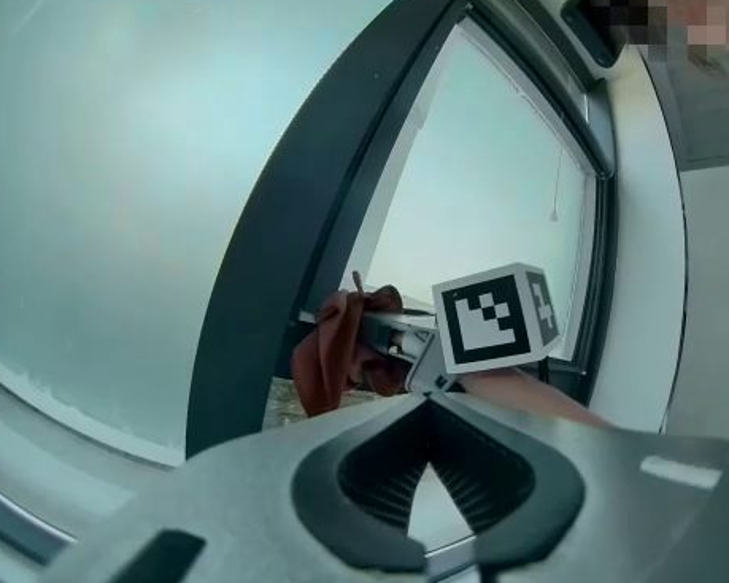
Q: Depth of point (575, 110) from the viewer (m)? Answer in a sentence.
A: In camera coordinates, point (575, 110) has a depth of 0.437 metres.
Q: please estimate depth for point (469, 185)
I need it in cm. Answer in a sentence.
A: Seen from the camera, point (469, 185) lies at a depth of 43.6 centimetres.
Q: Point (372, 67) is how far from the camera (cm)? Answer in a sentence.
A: The z-distance from the camera to point (372, 67) is 23.6 centimetres.
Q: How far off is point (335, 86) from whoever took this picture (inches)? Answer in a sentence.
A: The range from the camera to point (335, 86) is 8.9 inches.
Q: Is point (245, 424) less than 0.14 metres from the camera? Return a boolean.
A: false
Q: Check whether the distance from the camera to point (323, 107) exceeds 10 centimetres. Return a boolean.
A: true
